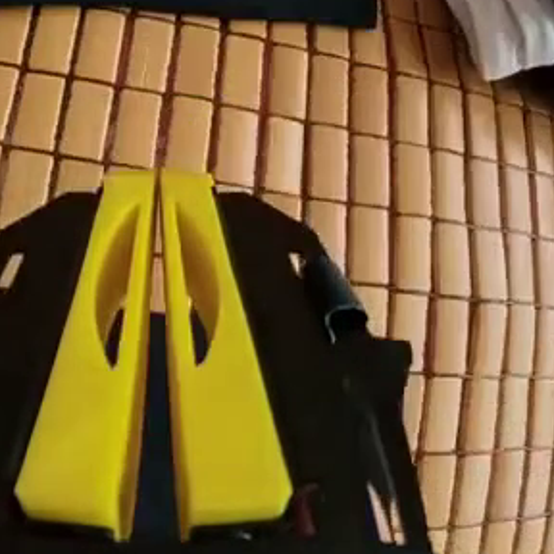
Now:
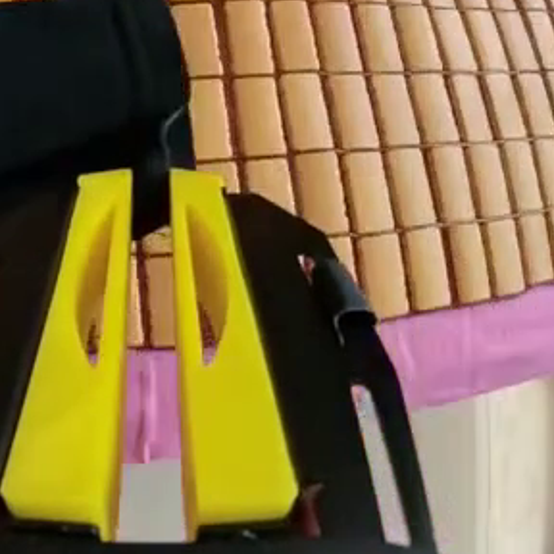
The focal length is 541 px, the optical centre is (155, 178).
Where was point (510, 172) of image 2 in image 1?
out of view
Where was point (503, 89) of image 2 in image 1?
out of view
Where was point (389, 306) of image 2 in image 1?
out of view
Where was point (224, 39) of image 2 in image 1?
[468, 339]
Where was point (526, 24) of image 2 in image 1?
out of view
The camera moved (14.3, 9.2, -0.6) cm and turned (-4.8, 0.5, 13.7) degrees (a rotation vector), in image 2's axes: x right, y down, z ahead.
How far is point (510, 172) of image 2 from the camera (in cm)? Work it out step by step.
Match in image 1: out of view, so can't triangulate
Estimated depth ≈ 26.3 cm
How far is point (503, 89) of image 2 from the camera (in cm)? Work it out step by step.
Match in image 1: out of view, so can't triangulate
Estimated depth ≈ 27.4 cm
